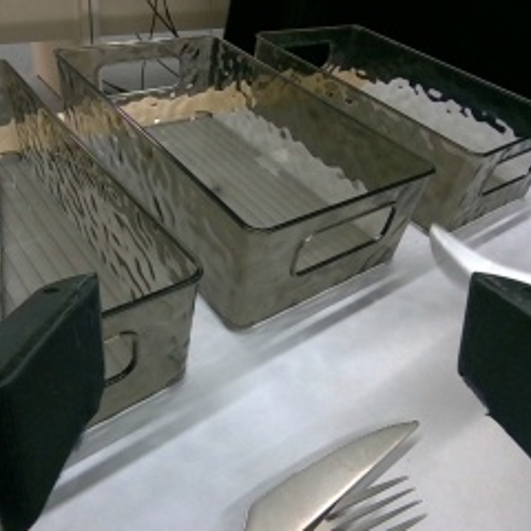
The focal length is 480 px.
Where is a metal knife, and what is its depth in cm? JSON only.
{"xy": [330, 487], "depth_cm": 21.5}
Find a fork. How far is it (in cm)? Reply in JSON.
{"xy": [379, 509], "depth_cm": 21.6}
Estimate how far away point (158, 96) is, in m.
0.452
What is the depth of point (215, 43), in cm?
44.9
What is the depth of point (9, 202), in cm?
34.1
